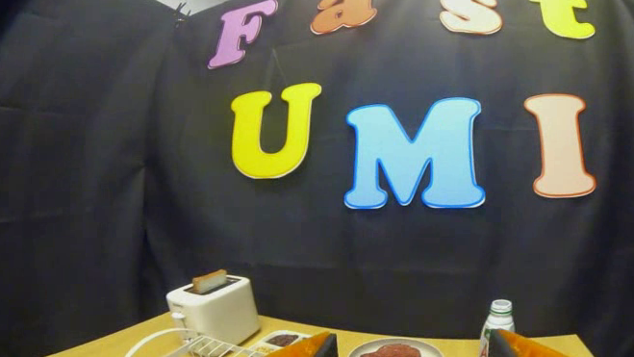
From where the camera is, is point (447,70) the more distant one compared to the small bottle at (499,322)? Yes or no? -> Yes.
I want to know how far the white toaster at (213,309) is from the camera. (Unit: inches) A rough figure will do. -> 24
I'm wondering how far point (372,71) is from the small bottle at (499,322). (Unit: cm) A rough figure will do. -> 75
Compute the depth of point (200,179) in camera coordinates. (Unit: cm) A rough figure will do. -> 102
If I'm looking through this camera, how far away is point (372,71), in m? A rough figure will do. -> 0.81
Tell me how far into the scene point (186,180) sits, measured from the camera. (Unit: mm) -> 1046
